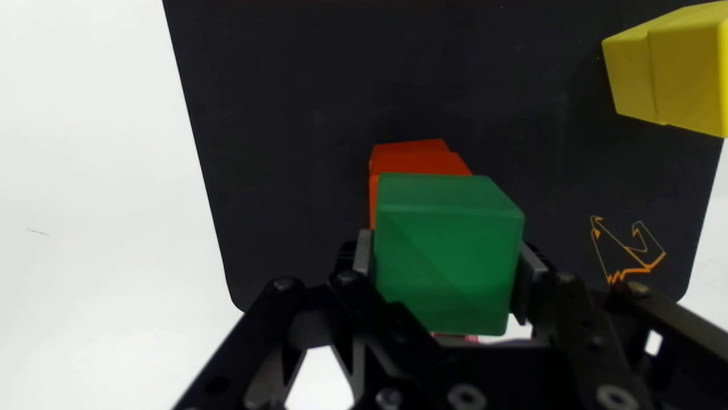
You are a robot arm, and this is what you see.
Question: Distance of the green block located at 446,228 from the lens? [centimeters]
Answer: 14.6 cm

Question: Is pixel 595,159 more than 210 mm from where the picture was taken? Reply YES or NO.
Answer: YES

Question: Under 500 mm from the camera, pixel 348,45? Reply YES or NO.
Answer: YES

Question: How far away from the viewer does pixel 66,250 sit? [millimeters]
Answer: 369 mm

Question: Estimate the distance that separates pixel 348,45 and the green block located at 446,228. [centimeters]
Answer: 18.3 cm

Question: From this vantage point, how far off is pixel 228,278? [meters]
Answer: 0.363 m

